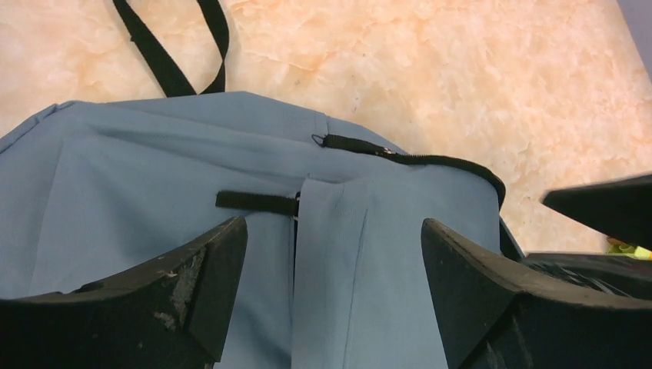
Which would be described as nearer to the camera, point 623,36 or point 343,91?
point 343,91

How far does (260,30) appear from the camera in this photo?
343mm

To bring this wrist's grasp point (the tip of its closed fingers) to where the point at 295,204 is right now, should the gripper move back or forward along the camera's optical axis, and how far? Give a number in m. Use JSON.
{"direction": "forward", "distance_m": 0.061}

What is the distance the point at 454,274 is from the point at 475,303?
0.053 feet

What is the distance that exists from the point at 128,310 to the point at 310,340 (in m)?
0.149

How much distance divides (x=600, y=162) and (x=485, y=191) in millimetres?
308

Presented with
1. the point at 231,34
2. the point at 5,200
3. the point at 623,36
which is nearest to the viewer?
the point at 5,200

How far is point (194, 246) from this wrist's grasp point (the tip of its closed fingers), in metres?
0.061

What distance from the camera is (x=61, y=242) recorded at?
0.192m

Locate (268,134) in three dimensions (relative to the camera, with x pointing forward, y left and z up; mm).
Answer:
(242, 46, 37)

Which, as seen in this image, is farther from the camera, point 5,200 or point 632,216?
point 632,216

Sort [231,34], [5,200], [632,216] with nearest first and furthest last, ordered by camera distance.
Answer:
[5,200] → [632,216] → [231,34]

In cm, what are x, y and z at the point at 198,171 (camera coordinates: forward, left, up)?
(20.6, 8.3, 0.8)

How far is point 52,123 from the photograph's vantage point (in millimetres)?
199

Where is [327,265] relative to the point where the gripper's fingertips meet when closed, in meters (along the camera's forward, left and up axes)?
(0.058, 0.002, -0.031)

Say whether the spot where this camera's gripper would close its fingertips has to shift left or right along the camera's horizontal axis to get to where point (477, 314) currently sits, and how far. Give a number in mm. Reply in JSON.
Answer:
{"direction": "right", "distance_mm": 40}

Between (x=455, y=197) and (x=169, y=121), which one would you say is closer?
(x=169, y=121)

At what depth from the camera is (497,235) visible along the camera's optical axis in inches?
10.36

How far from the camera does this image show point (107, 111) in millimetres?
210

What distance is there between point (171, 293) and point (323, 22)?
35.2 centimetres

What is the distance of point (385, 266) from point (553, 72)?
417 mm

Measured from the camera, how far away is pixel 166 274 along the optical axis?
0.271 feet

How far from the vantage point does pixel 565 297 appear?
2.50 inches

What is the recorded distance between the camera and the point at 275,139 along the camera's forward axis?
0.227 metres

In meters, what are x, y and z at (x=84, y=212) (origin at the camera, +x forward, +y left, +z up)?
(0.195, 0.147, -0.017)

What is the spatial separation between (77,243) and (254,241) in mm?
103

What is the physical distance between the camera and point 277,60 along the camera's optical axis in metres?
0.342
